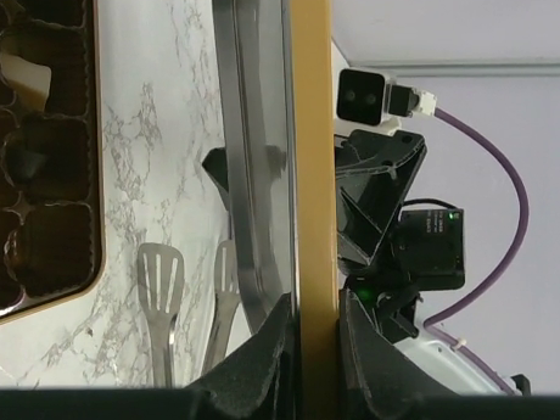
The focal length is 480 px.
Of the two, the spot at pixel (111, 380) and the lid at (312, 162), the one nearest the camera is the lid at (312, 162).
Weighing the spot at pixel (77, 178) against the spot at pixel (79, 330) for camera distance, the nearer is the spot at pixel (77, 178).
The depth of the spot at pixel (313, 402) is 114 millimetres.
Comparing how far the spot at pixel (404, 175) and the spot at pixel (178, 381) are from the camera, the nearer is the spot at pixel (404, 175).
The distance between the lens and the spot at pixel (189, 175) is 447 millimetres.
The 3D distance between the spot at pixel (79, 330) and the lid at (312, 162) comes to 278 millimetres.
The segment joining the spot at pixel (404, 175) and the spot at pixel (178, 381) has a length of 285 millimetres.
